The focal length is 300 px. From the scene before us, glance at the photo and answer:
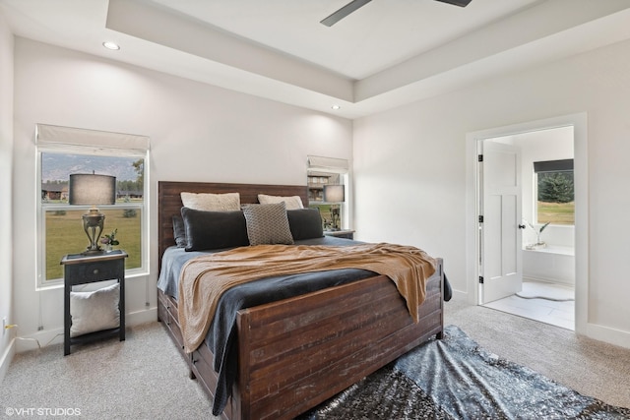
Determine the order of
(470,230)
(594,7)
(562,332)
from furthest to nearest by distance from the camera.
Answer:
(470,230)
(562,332)
(594,7)

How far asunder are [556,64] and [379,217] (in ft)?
8.88

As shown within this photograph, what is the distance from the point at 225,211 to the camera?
302 centimetres

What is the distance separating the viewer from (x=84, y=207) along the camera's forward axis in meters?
2.89

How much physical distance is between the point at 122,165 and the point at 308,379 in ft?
9.18

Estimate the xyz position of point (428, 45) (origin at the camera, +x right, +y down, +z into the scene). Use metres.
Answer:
(1.23, -1.77, 3.20)

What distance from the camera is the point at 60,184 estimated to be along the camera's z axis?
9.06ft

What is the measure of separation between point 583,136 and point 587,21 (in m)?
0.96

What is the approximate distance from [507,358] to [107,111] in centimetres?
413

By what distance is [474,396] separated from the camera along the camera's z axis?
72.2 inches

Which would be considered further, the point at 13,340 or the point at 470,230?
the point at 470,230

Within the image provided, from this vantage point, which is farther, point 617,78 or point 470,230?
point 470,230

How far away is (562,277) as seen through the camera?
444cm

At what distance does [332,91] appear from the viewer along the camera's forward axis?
3.95 meters

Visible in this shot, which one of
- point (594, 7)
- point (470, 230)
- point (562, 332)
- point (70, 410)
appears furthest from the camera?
point (470, 230)

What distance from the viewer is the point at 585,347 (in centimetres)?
249

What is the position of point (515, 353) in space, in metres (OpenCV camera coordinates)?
(1.61, 1.16, 2.39)

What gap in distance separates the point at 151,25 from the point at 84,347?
2.82 meters

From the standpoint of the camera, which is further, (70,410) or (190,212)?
(190,212)

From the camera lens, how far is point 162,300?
9.42ft

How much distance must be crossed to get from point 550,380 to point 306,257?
1851 mm

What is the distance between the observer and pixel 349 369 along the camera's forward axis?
183 cm

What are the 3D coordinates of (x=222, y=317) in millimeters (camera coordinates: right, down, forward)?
(-469, 547, 1515)
